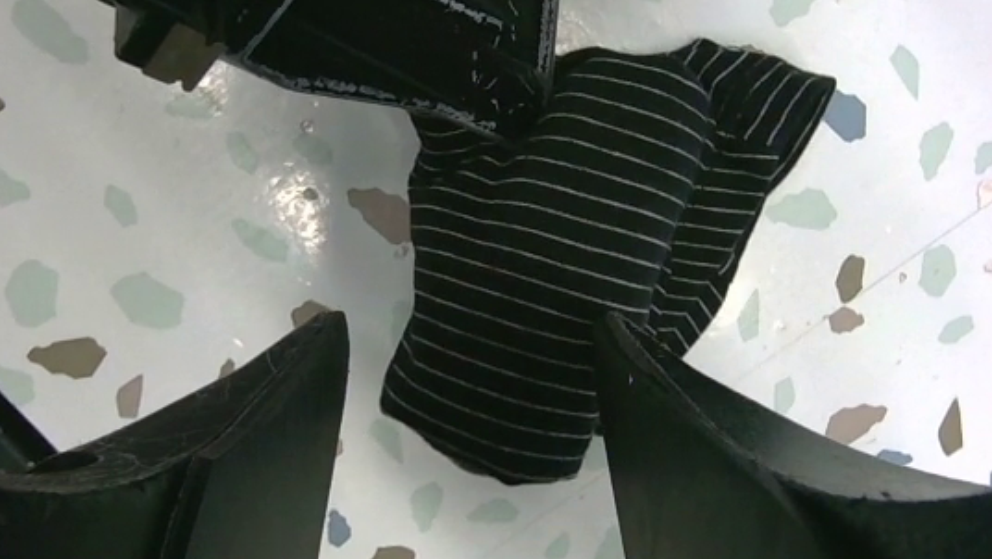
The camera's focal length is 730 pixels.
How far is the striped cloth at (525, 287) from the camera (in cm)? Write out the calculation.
Real size ≈ 10.4 cm
Edge pixels: (438, 449), (652, 56)
Size in pixels = sqrt((652 - 438)^2 + (449 - 56)^2) = 447 px
Distance from the camera = focal length * real size / size in pixels = 730 * 10.4 / 447 = 17.0 cm
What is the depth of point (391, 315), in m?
0.203
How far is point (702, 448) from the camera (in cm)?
8.1
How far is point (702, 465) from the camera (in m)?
0.080
